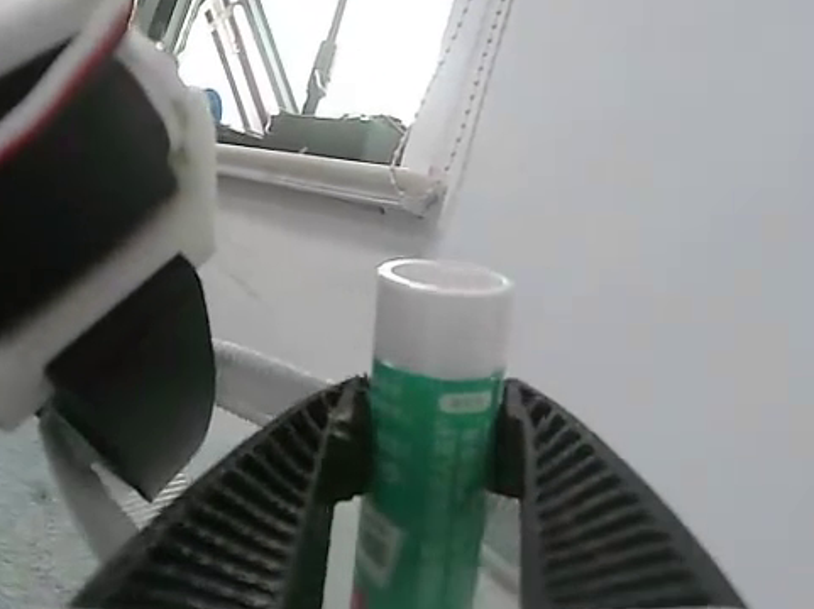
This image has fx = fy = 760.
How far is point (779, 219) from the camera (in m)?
0.474
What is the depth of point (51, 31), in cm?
7.8
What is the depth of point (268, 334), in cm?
74.9
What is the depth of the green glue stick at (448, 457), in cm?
11.4
